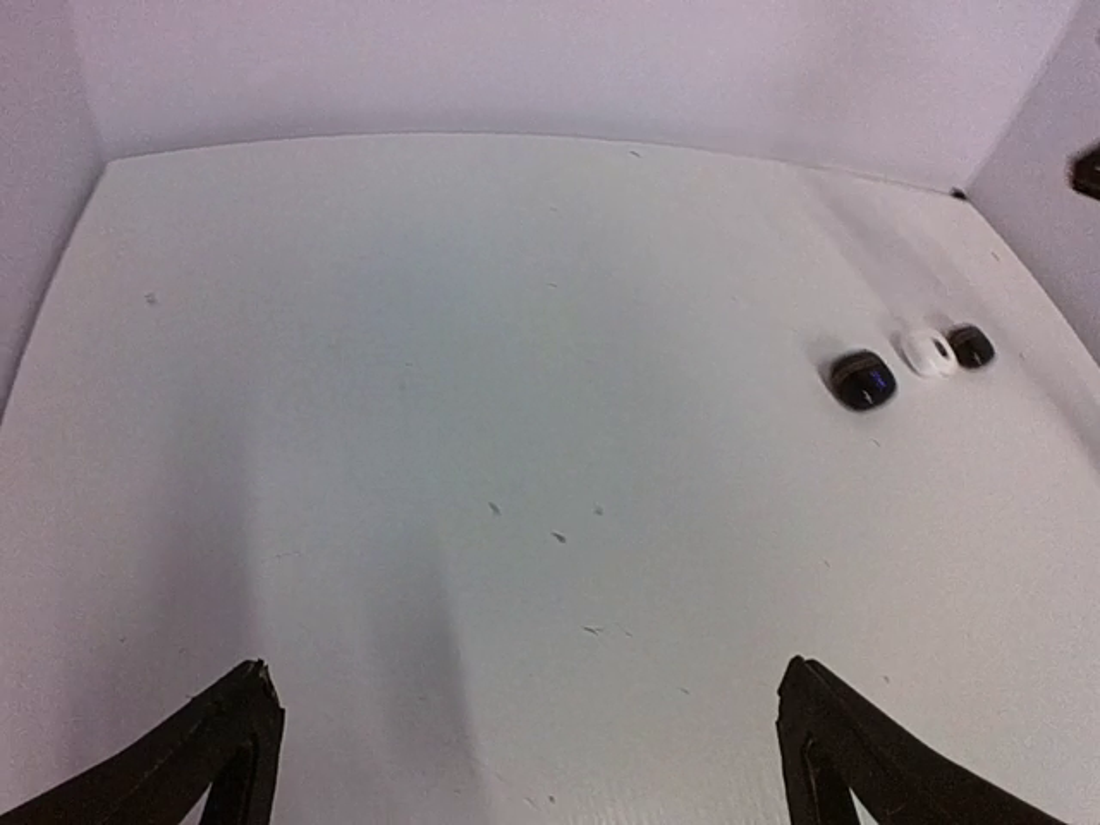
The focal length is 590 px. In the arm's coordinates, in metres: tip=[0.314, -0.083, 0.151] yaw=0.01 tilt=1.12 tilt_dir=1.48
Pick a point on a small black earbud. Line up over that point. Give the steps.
Small black earbud: pixel (861, 378)
Spot straight below the gripper: (460, 753)
Gap right in the image ≈ 0.253 m
Gap up in the image ≈ 0.217 m
Image right, in the arm's axes = (cos(yaw), sin(yaw)) = (cos(0.01), sin(0.01)) = (1.000, 0.010)
Image up, in the arm's axes = (-sin(yaw), cos(yaw)) = (-0.010, 1.000)
Move = gap right × image right + gap up × image up = 0.253 × (1.000, 0.010) + 0.217 × (-0.010, 1.000) = (0.251, 0.220) m
Target = tip + move = (0.314, -0.083) + (0.251, 0.220) = (0.565, 0.137) m
Length of the move = √(0.251² + 0.220²) = 0.334 m
Lined up before moving (within 0.02 m)? 0.334 ≥ 0.02, so no
